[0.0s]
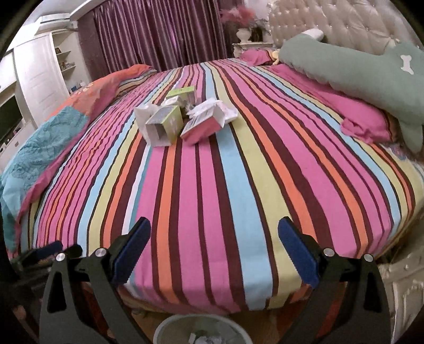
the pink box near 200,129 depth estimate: 27 cm
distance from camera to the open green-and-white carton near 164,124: 28 cm
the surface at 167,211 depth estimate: 21 cm
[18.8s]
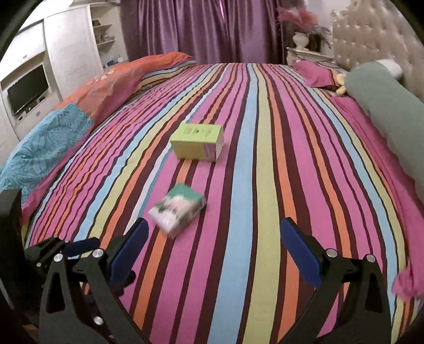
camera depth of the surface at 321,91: 54 cm
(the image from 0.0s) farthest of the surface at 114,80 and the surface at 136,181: the surface at 114,80
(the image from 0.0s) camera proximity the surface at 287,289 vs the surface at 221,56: the surface at 287,289
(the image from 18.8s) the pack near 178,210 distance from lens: 21 cm
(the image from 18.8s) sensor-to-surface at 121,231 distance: 22 cm
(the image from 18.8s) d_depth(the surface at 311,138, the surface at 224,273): 16 cm
